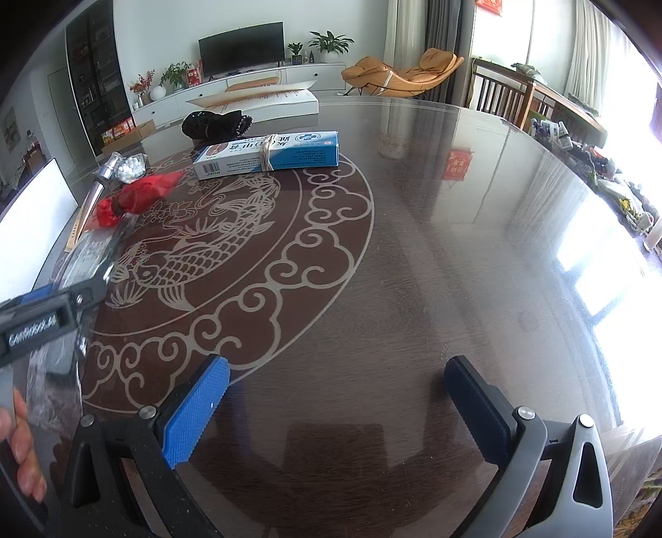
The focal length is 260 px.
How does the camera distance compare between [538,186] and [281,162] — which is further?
[538,186]

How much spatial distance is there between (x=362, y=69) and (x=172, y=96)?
76.97 inches

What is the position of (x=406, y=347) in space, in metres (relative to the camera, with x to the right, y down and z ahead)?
(0.035, 0.031, 0.120)

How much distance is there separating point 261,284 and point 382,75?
185.9 centimetres

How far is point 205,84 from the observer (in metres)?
1.729

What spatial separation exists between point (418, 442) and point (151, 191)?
217 mm

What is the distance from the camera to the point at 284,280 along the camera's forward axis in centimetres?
14.3

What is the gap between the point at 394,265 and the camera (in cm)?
15.0

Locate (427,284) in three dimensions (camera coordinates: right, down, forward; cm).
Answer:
(5.4, 0.0, 14.2)

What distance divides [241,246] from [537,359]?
20.0cm

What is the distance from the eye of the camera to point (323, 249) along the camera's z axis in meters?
0.158

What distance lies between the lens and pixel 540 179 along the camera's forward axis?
0.246 meters

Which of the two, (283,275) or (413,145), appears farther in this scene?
(413,145)

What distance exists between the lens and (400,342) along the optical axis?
12.2 cm

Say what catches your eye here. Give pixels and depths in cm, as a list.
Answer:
- dark round table (455,232): 16.9 cm

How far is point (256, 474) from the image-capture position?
8.4cm

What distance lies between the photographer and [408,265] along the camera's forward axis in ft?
0.494

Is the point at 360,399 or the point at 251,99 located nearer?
the point at 360,399
